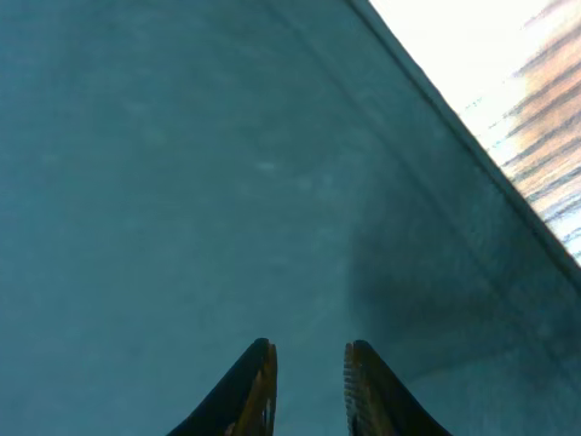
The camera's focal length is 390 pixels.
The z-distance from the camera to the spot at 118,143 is 16.6cm.
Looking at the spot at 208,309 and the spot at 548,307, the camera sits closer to the spot at 548,307.
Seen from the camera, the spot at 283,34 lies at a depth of 12.3cm.
